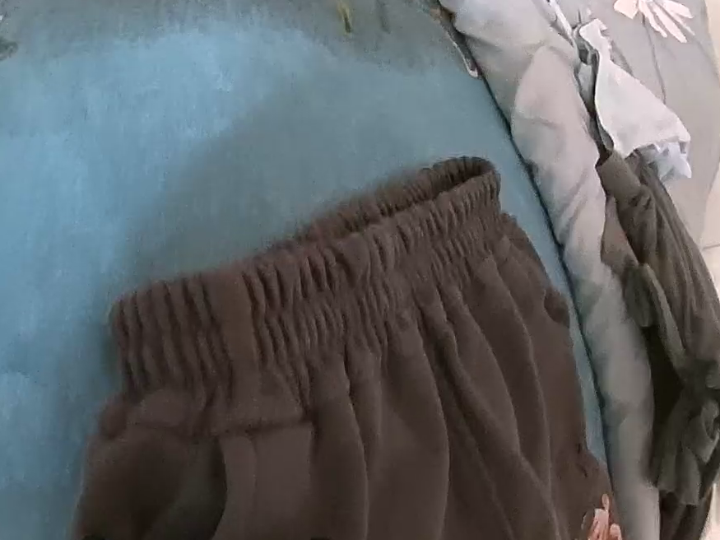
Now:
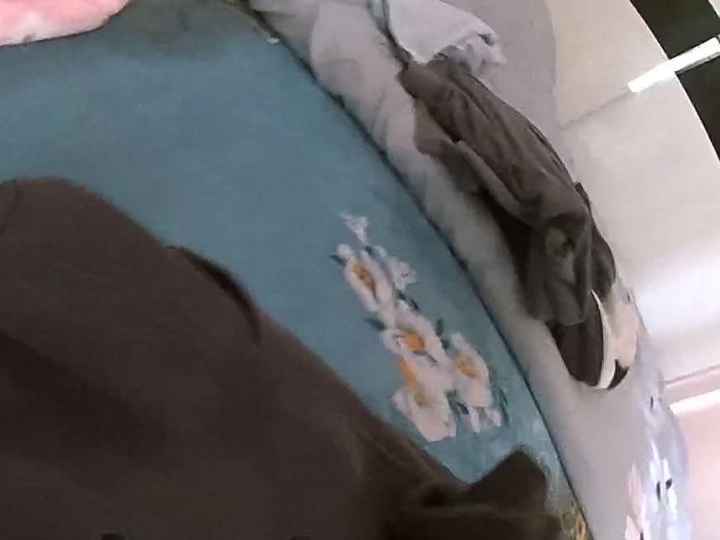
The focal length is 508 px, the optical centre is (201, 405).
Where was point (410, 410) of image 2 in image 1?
out of view
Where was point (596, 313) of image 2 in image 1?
[709, 495]
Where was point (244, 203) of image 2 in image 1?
hidden
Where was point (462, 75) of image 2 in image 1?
[654, 182]
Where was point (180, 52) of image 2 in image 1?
[373, 51]
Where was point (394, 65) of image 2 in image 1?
[593, 147]
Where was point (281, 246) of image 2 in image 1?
hidden
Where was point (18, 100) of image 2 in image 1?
[151, 49]
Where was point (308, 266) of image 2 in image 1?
hidden
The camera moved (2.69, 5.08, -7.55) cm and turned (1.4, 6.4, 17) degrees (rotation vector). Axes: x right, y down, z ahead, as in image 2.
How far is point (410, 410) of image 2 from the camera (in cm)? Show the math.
Match in image 1: out of view, so can't triangulate
Depth: about 34.2 cm
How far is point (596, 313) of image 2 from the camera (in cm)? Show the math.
Match in image 1: (709, 495)
Lens distortion: too large to triangulate
Depth: about 40.9 cm
